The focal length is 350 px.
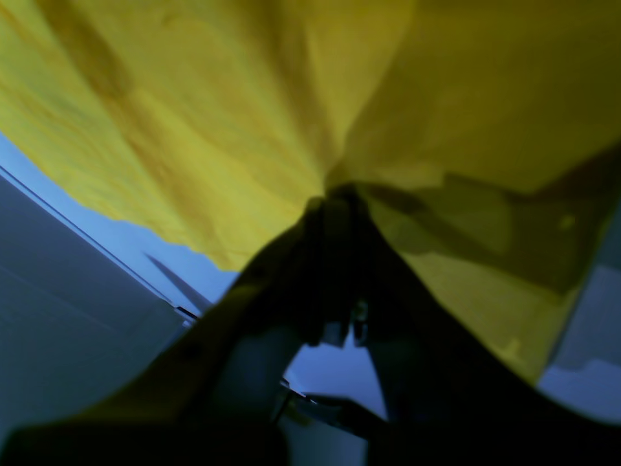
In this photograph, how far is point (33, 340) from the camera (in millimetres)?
652

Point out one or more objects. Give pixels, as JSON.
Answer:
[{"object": "fabric", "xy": [204, 116]}]

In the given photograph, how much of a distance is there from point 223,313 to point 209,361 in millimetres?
13

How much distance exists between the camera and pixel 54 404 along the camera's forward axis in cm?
69.5

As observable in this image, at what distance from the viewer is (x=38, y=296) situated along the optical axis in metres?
0.644

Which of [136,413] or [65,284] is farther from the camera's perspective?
[65,284]

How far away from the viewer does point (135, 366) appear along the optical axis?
2.636 feet

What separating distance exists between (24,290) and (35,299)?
24 mm

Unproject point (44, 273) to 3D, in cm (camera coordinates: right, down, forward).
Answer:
(-46.5, 7.1, 64.2)

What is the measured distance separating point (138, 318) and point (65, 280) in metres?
0.172

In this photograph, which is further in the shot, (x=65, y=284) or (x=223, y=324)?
(x=65, y=284)

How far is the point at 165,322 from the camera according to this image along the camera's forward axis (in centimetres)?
83.7

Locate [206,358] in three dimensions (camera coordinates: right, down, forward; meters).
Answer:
(-0.018, 0.022, 0.063)

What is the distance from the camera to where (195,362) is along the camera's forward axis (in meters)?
0.063

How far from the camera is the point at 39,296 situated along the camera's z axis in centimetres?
64.5
